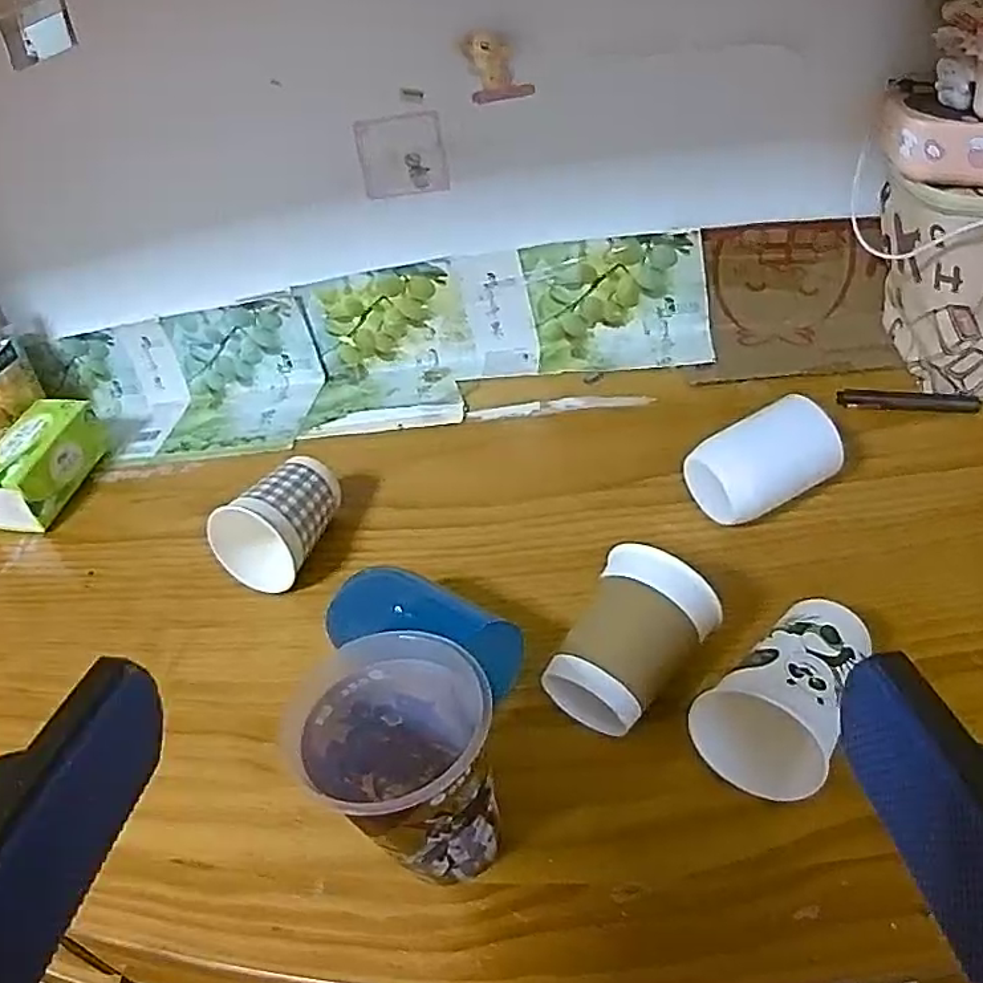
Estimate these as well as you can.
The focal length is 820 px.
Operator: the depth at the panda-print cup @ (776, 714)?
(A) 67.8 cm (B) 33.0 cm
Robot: (B)
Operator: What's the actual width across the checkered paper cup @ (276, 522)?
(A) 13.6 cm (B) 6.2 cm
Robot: (B)
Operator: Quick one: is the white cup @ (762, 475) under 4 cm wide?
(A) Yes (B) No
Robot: (B)
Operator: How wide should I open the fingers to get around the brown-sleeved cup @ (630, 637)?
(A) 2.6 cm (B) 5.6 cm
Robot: (B)
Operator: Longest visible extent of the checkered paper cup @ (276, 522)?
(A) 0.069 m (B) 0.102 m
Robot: (B)
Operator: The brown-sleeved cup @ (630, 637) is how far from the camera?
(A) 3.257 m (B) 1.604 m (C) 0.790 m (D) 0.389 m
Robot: (D)
